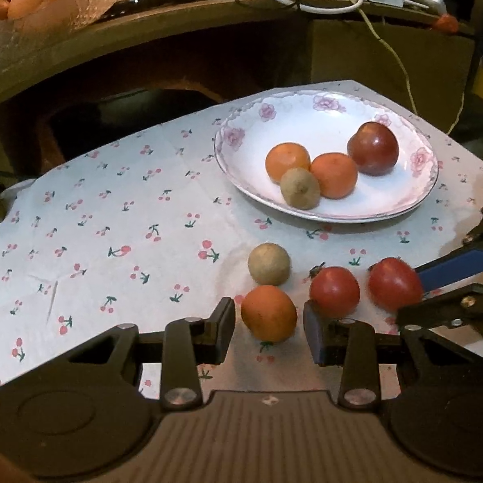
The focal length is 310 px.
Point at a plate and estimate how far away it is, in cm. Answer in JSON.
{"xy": [425, 179], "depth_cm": 20.7}
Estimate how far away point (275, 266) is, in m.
0.174
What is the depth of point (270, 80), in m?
0.438
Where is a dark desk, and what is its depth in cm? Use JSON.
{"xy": [137, 30], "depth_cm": 21.8}
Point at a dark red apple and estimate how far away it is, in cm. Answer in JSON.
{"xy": [373, 148], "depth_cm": 21.8}
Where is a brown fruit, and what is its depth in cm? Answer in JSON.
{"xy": [268, 264], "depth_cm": 17.3}
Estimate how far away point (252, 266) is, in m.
0.176
